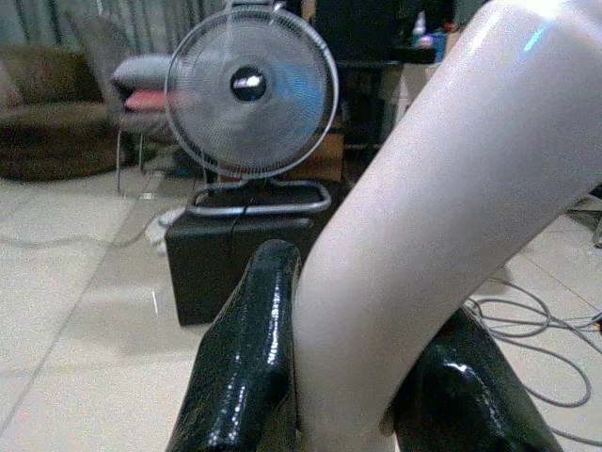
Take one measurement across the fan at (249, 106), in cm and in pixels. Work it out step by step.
Actual size ≈ 41.7 cm
Endpoints: (171, 125), (337, 87)
Size in pixels = sqrt((337 - 171)^2 + (125 - 87)^2) = 170 px
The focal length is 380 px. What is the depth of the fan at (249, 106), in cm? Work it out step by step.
Depth = focal length * actual size / size in pixels = 380 * 41.7 / 170 = 93.2 cm
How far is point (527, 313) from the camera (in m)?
1.06
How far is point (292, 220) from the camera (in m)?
0.95
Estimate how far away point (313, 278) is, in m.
0.06
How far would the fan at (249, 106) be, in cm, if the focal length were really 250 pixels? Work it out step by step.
Depth = focal length * actual size / size in pixels = 250 * 41.7 / 170 = 61.3 cm
